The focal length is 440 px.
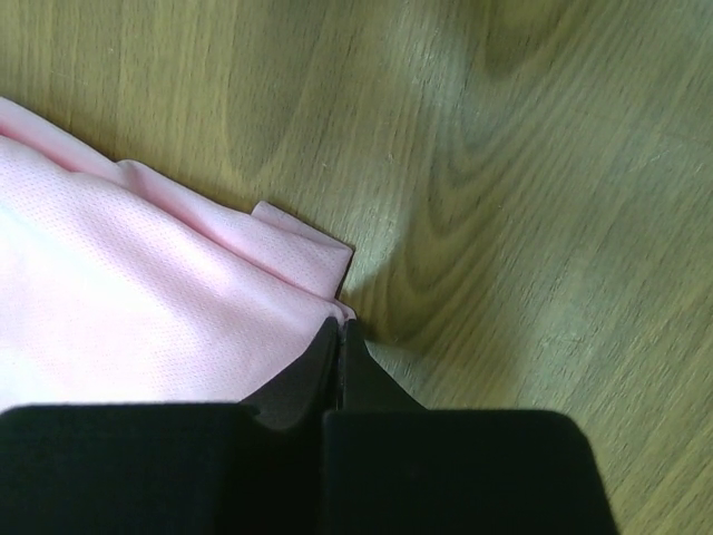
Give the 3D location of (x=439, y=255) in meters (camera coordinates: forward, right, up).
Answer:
(0.137, 0.025, 0.005)

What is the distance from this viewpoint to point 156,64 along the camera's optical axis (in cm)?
14.7

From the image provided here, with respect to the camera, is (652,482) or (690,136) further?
(652,482)

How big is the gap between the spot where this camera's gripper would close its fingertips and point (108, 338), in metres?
0.085

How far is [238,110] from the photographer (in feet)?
0.469

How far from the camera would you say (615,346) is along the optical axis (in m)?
0.130

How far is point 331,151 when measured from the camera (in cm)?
13.8

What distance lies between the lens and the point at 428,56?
0.403ft

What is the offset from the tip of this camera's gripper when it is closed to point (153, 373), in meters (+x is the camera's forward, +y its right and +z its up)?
(0.006, -0.067, -0.017)

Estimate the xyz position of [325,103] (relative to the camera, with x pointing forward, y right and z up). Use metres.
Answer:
(0.134, -0.010, 0.052)

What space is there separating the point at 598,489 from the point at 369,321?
121 mm

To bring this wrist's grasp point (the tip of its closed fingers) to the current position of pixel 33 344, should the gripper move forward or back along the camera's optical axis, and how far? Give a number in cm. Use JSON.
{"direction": "forward", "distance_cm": 2.0}

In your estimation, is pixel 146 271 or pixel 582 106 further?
pixel 146 271

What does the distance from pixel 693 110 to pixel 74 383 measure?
8.76 inches

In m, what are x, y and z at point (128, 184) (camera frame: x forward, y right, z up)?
(0.147, -0.078, 0.030)

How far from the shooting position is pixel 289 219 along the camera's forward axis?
14.6 cm

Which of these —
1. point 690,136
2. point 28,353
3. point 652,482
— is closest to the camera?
point 690,136

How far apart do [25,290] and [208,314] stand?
0.079 m

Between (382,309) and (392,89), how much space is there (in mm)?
69

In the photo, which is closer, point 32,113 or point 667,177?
point 667,177

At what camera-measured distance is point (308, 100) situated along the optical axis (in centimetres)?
13.6

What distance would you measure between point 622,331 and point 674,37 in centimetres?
7.8

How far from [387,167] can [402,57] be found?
0.031 meters

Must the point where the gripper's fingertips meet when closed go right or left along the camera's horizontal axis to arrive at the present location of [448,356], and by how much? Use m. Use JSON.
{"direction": "right", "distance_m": 0.036}

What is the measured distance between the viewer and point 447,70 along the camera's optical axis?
12.2 cm

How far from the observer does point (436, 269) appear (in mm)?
139

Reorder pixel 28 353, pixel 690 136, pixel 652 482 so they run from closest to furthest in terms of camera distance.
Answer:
pixel 690 136 < pixel 652 482 < pixel 28 353
